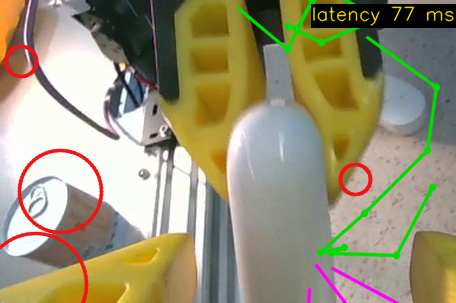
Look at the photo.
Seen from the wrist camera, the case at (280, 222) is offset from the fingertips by 5 millimetres to the left.
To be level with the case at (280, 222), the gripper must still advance 5 millimetres.
